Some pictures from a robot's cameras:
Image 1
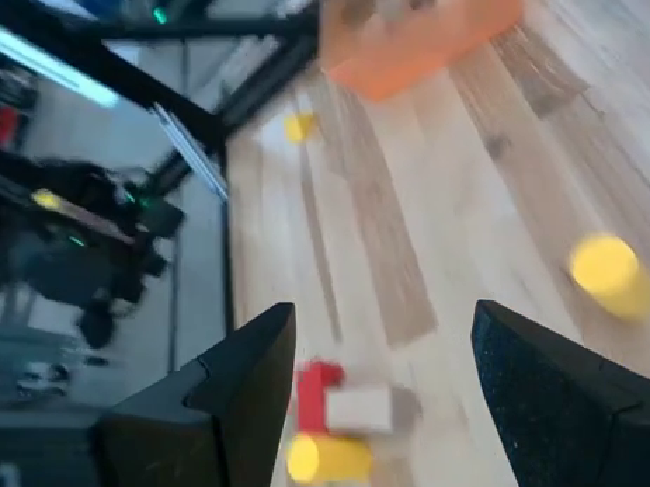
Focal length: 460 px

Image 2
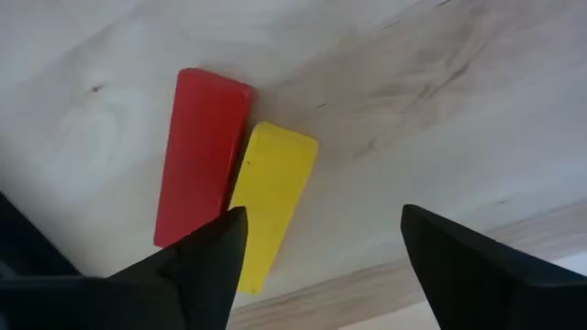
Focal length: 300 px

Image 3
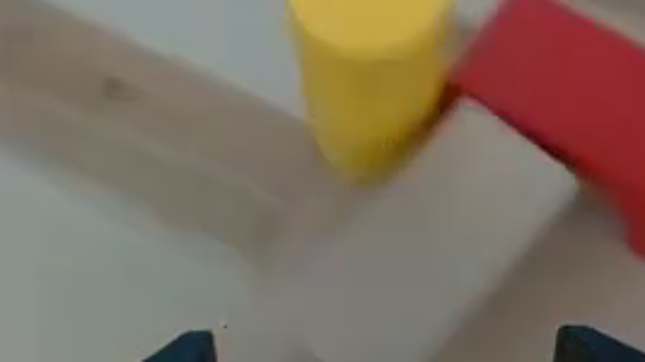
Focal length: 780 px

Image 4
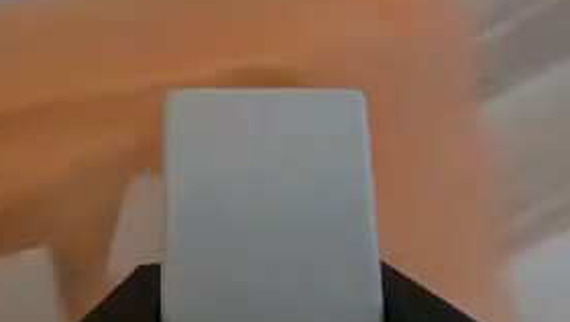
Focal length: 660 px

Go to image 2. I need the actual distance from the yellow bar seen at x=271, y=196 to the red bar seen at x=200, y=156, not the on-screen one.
approx. 0.031 m
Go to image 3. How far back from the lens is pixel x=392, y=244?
approx. 0.157 m
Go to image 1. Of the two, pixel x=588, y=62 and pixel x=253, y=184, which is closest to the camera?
pixel x=588, y=62
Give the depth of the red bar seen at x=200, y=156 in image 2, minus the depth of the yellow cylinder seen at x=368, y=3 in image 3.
-0.029 m
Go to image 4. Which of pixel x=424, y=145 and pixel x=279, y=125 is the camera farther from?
pixel x=424, y=145
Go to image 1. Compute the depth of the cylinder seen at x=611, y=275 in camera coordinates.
approx. 0.214 m
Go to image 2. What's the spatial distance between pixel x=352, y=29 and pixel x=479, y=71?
approx. 0.050 m
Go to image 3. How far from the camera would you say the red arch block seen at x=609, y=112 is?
approx. 0.161 m
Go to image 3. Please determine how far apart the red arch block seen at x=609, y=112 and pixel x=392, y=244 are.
approx. 0.052 m
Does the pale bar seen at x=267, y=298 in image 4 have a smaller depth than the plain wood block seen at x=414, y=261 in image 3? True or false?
true
